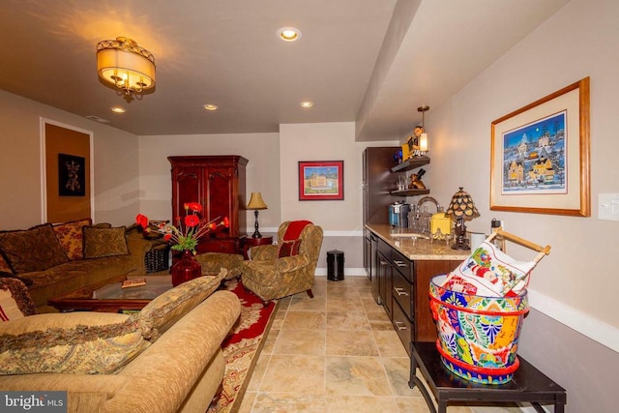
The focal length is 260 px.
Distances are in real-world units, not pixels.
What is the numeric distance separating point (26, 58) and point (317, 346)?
11.8ft

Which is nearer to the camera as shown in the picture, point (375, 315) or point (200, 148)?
point (375, 315)

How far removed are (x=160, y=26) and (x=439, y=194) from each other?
117 inches

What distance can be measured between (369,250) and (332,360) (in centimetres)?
186

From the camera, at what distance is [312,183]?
14.4 feet

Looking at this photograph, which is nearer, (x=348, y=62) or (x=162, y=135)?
(x=348, y=62)

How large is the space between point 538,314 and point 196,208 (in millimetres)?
2516

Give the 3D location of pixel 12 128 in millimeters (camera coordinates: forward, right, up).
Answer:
(3107, -3503, 923)

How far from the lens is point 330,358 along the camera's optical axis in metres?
2.14

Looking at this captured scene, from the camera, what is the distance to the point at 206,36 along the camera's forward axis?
6.67 ft

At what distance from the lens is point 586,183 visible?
123 cm

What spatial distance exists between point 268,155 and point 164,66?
8.28ft

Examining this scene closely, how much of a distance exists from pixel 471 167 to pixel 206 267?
351cm

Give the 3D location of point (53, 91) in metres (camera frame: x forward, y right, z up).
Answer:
(3.04, -2.95, 1.33)

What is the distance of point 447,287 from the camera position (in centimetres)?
132

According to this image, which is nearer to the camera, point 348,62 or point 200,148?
point 348,62

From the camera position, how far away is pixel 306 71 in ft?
8.50

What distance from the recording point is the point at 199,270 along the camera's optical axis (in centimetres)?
236

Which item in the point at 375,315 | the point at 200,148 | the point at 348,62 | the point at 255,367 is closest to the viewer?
the point at 255,367

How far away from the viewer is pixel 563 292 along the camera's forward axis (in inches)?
53.6

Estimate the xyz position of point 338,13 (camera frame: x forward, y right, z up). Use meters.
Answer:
(1.80, 0.20, 1.32)

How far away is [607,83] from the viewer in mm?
1136

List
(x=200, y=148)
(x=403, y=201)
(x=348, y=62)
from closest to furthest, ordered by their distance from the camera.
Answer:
(x=348, y=62) → (x=403, y=201) → (x=200, y=148)
